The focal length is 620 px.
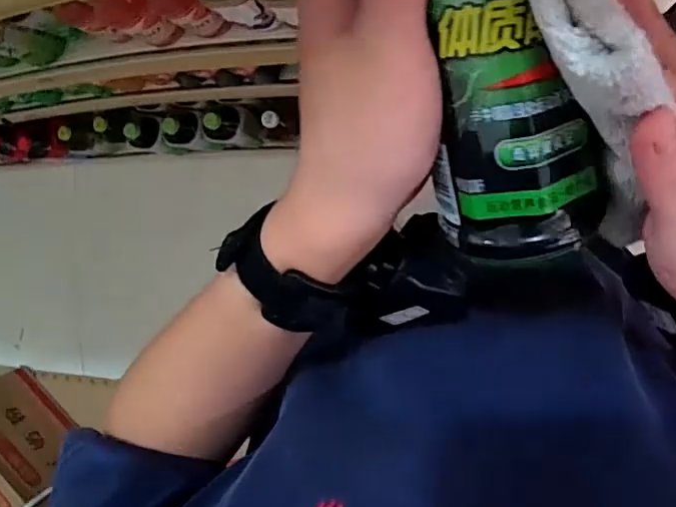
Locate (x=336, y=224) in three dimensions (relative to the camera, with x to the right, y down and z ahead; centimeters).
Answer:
(0.0, -1.1, 23.5)

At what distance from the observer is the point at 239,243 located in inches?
10.25

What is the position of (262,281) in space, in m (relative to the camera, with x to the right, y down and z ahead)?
(-0.033, 0.012, 0.265)

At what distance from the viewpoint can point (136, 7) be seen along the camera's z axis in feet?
1.961

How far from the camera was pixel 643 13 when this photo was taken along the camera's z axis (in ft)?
0.632

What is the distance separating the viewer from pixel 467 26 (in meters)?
0.191

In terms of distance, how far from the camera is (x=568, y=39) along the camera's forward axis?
0.157 m

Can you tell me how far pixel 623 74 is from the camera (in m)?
0.150

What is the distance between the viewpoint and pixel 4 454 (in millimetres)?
1336

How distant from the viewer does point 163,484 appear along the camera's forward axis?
28.1cm

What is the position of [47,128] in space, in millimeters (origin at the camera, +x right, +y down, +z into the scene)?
(-627, -267, 1186)

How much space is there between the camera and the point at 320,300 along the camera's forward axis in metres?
0.262
